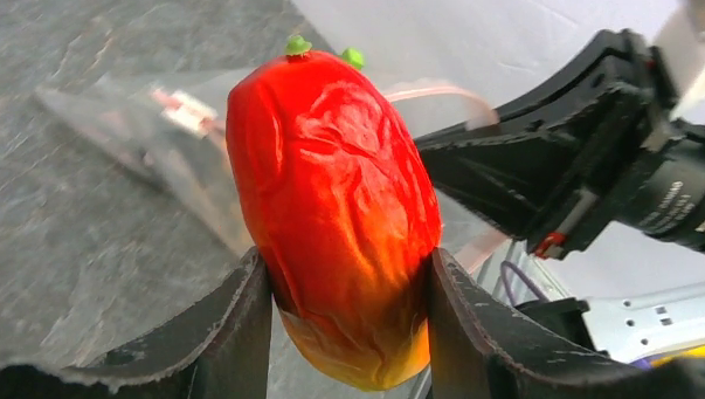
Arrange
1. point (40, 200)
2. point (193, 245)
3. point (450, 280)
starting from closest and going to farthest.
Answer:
1. point (450, 280)
2. point (40, 200)
3. point (193, 245)

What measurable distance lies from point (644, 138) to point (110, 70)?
42.6 cm

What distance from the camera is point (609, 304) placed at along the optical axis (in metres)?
0.44

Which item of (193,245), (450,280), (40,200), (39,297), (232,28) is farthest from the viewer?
(232,28)

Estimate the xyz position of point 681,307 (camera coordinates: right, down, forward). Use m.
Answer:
(0.286, 0.094, 0.433)

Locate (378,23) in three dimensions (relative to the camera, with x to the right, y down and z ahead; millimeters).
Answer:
(36, -246, 705)

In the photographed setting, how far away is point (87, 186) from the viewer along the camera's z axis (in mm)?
383

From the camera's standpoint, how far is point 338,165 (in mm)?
117

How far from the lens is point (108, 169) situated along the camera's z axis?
40.2 cm

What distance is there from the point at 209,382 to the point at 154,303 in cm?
32.4

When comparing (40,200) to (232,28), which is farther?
(232,28)

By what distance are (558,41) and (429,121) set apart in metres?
0.44

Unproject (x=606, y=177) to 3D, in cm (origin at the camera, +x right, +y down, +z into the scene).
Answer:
(11.5, -1.0, 22.6)

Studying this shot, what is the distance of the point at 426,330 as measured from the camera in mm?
142

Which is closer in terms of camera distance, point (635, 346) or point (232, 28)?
point (635, 346)

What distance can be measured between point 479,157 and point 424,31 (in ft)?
1.58

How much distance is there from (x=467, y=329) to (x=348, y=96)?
62 millimetres

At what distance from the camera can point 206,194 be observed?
0.45m

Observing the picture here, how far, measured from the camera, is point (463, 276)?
11.8cm

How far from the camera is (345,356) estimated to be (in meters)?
0.14

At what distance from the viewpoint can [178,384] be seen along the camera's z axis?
0.207 feet

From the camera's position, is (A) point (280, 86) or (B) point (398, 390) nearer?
(A) point (280, 86)

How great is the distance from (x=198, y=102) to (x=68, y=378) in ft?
1.55
